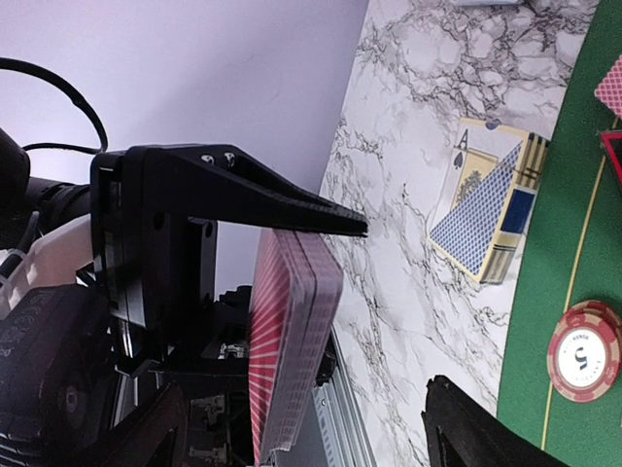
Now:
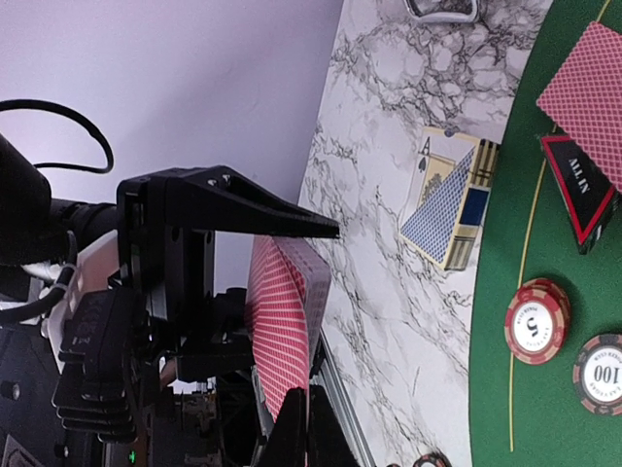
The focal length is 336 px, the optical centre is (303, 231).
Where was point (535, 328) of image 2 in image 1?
[585, 360]
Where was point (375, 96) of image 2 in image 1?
[405, 86]
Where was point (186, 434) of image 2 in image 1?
[192, 426]
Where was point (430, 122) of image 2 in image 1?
[466, 114]
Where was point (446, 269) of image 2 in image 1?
[482, 281]
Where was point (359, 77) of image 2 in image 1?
[387, 66]
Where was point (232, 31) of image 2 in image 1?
[254, 16]
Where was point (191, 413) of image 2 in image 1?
[200, 406]
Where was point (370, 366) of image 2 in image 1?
[386, 380]
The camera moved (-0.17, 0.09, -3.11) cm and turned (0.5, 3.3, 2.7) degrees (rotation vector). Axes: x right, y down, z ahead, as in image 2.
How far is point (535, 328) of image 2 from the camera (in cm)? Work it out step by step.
Same point in image 1: (585, 360)
Lens distortion: too large to triangulate
Estimated depth ≈ 13.9 cm
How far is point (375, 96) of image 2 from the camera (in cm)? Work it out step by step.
Same point in image 1: (405, 86)
Lens distortion: too large to triangulate
Estimated depth ≈ 34.9 cm
